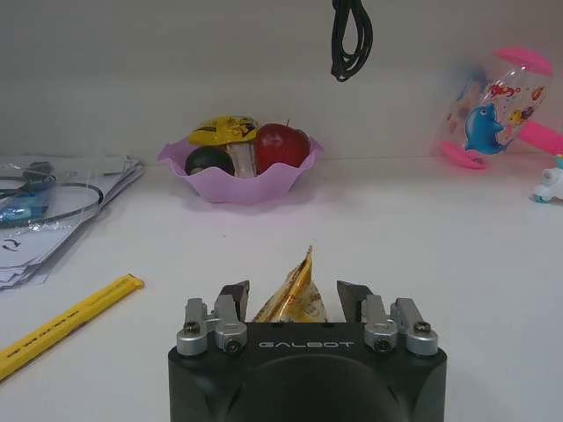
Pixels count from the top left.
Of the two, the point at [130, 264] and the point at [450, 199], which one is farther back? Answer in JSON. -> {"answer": "point at [450, 199]"}
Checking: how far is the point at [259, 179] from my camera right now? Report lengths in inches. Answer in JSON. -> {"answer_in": 15.5}
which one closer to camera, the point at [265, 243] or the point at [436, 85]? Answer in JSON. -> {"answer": "point at [265, 243]"}
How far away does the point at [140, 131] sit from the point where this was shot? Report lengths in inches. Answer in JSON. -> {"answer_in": 21.9}
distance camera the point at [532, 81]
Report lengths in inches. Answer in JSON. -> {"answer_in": 18.4}
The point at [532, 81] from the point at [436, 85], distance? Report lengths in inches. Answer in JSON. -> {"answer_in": 5.0}
